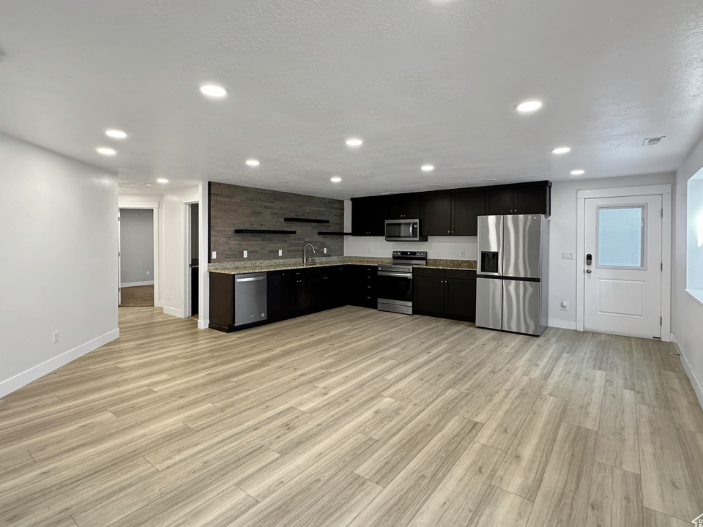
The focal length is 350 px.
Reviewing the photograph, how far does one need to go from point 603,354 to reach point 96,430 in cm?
540

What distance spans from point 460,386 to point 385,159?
2.59 metres

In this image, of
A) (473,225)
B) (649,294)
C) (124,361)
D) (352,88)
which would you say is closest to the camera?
(352,88)

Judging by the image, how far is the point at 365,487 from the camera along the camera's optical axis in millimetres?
2038

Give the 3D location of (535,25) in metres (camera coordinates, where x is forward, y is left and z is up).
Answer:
(1.55, -0.80, 1.04)

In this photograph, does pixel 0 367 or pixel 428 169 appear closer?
pixel 0 367

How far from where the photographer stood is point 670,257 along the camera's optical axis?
494cm

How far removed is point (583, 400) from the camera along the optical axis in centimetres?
320

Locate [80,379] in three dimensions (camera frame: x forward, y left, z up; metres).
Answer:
(3.59, 2.76, -1.18)

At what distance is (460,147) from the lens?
3.57m

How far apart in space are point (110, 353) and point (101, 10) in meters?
4.22

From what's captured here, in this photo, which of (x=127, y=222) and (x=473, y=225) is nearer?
(x=473, y=225)

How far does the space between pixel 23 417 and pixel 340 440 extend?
101 inches

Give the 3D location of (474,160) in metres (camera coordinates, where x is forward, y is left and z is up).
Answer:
(4.15, -1.45, 1.21)

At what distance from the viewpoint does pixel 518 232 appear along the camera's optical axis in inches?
214

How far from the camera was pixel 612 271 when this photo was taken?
5.37 metres

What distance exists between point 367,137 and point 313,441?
255cm

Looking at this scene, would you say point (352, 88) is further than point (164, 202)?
No

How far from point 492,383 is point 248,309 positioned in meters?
3.67

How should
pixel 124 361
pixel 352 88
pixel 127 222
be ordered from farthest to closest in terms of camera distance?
1. pixel 127 222
2. pixel 124 361
3. pixel 352 88

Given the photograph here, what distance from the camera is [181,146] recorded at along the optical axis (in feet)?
11.5

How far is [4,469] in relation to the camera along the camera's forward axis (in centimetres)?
217

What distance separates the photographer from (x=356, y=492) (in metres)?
1.99
